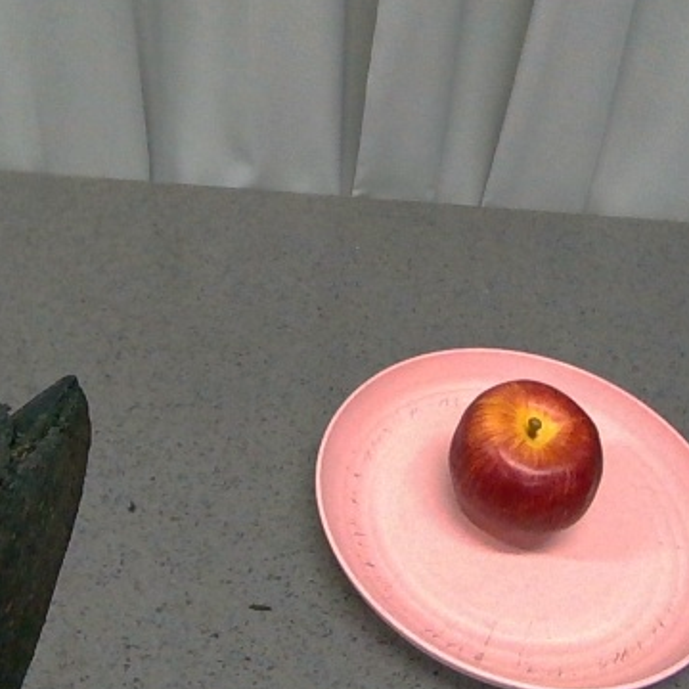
In the camera on the hand, the plate near <601, 613> is how much up or down from the gripper center line? Roughly is fine. -> Target offset 0.28 m down.
Sideways move to line up with the apple, please. Roughly is fine. -> From here, 0.09 m right.
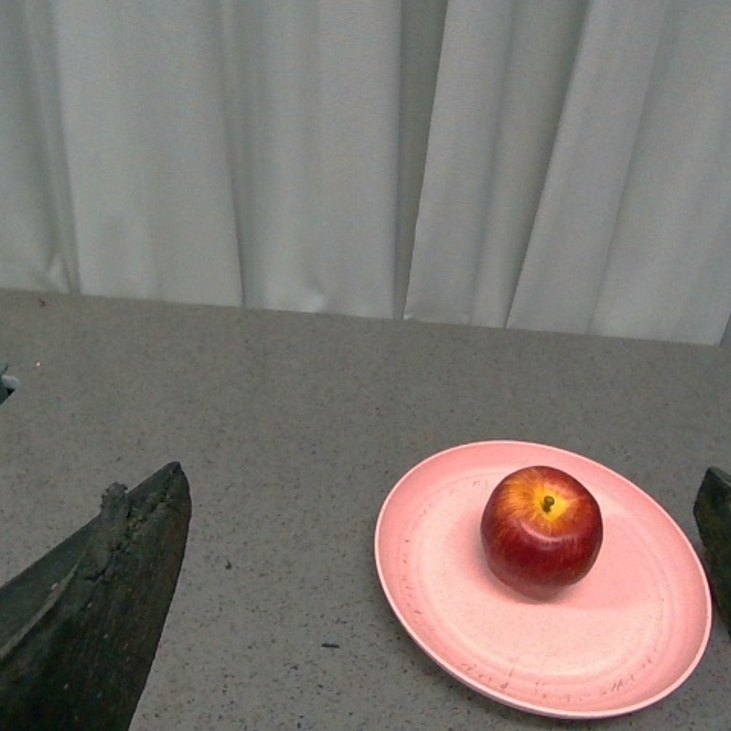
In the camera on the hand, the apple is how much up or down from the gripper center line? Roughly is fine. -> Target offset 0.20 m down.
Sideways move to line up with the plate near <600, 651>, please. Roughly is fine. -> From here, 0.13 m right.
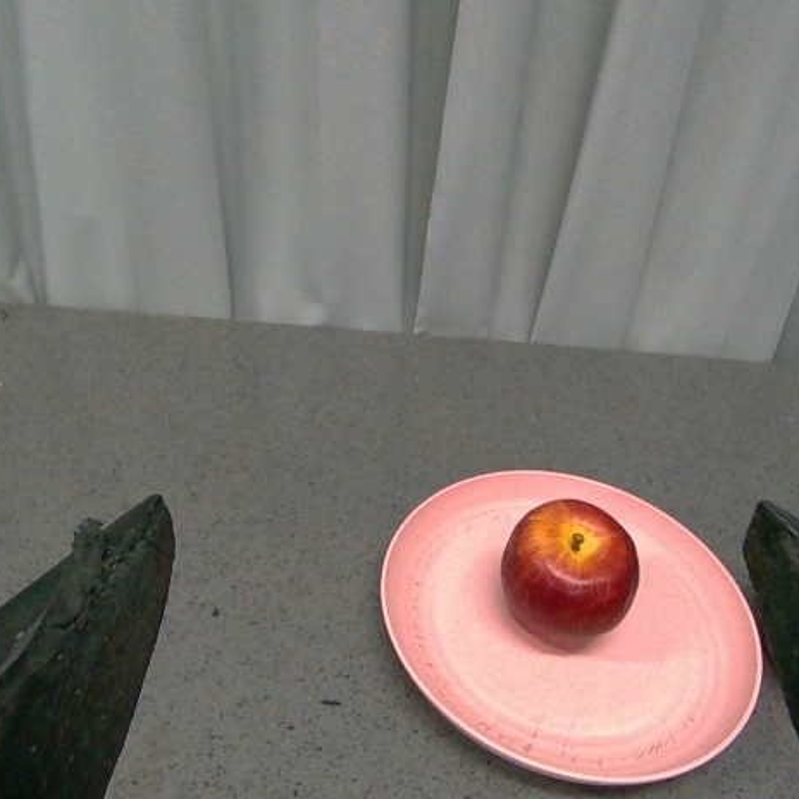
In the camera on the hand, the plate near <637, 708> is how much up or down from the gripper center line? Roughly is fine. -> Target offset 0.28 m down.
Sideways move to line up with the plate near <637, 708>, please. Roughly is fine. -> From here, 0.13 m right.
